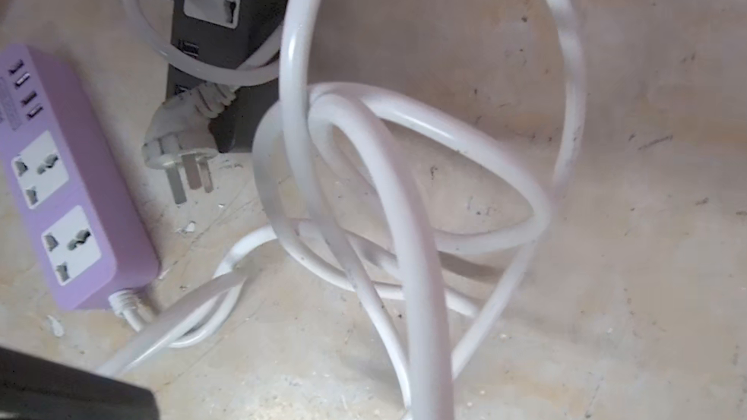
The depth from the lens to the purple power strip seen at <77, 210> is 0.30 m.
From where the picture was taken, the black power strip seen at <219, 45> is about 0.27 m away.
